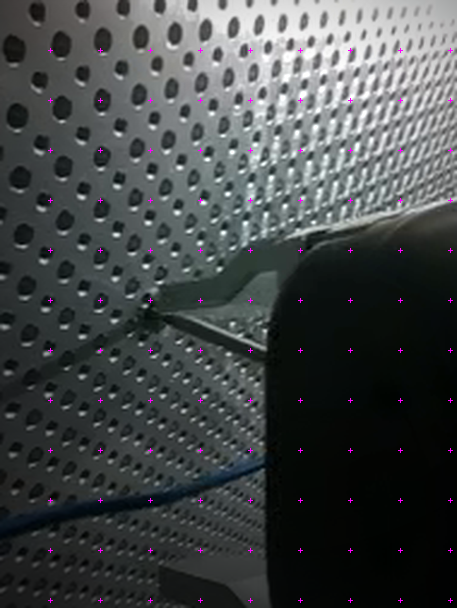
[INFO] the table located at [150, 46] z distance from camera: 28.5 cm
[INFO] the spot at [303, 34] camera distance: 37.5 cm
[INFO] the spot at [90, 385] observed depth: 32.0 cm
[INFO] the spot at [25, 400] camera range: 28.7 cm
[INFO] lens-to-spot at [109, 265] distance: 30.5 cm
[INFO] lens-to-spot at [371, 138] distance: 49.0 cm
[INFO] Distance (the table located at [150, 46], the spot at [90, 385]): 14.0 cm
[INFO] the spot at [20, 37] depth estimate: 23.4 cm
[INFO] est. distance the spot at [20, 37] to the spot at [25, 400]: 13.2 cm
